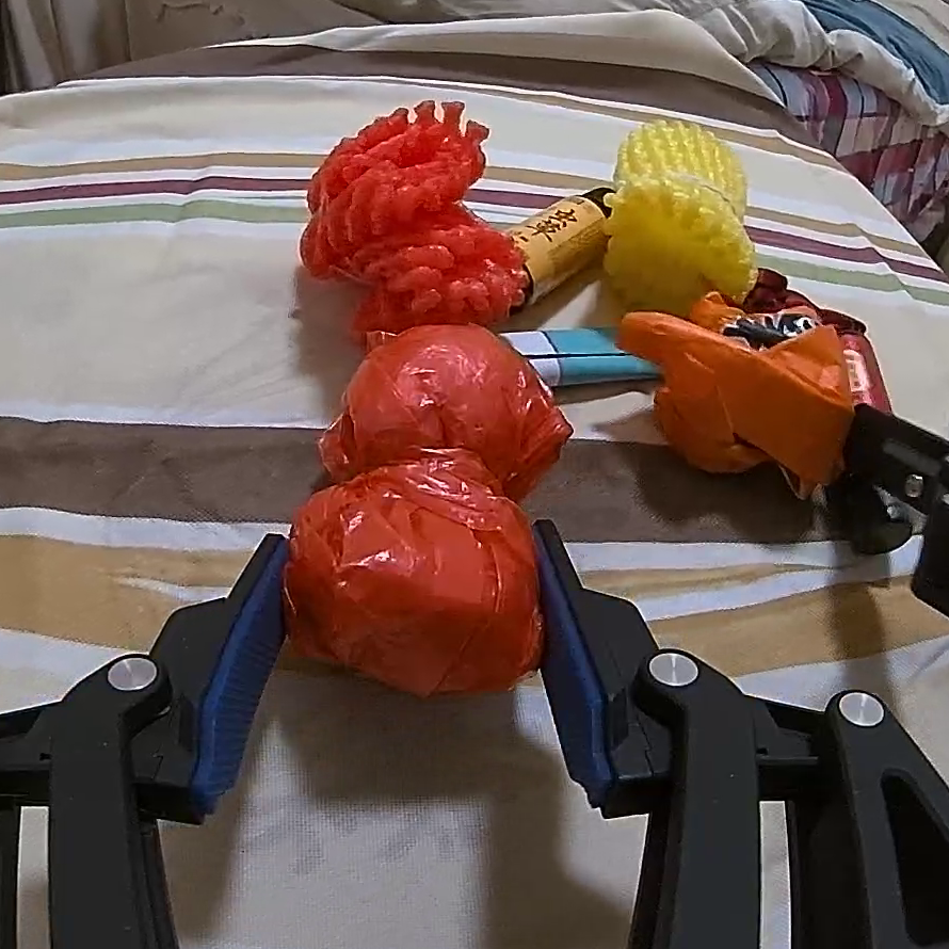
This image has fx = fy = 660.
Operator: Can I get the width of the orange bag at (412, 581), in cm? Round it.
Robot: Around 4 cm
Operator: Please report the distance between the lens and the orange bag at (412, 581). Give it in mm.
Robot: Around 93 mm
